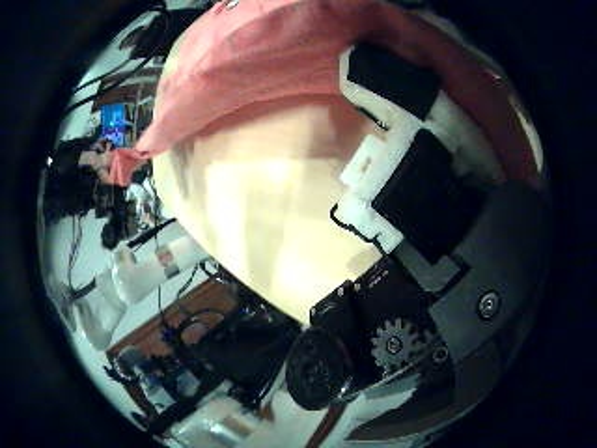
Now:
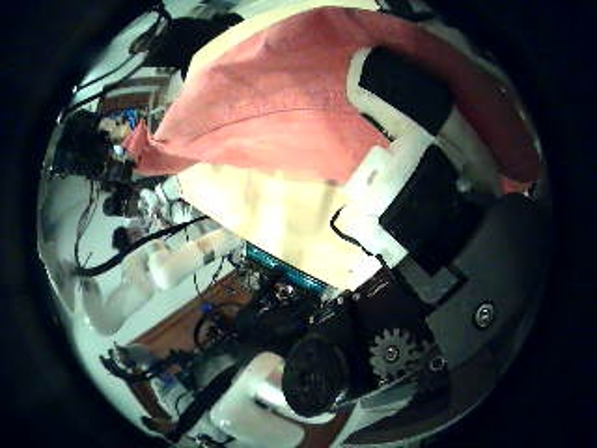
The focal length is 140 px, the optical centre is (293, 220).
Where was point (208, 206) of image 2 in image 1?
[174, 209]
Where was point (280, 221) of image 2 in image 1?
[237, 241]
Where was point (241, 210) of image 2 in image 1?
[198, 218]
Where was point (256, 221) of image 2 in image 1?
[213, 235]
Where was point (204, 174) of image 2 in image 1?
[167, 172]
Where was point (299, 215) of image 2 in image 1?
[258, 238]
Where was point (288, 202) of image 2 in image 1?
[242, 217]
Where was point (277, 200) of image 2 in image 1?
[229, 212]
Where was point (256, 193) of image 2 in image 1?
[208, 199]
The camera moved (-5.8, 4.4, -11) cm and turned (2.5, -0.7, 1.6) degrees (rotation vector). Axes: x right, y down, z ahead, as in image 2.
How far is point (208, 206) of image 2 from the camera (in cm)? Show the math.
Same point in image 1: (174, 209)
Lens distortion: too large to triangulate
Depth by eye: about 48.6 cm
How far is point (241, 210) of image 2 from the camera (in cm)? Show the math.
Same point in image 1: (198, 218)
Lens distortion: too large to triangulate
Depth by eye: about 38.8 cm
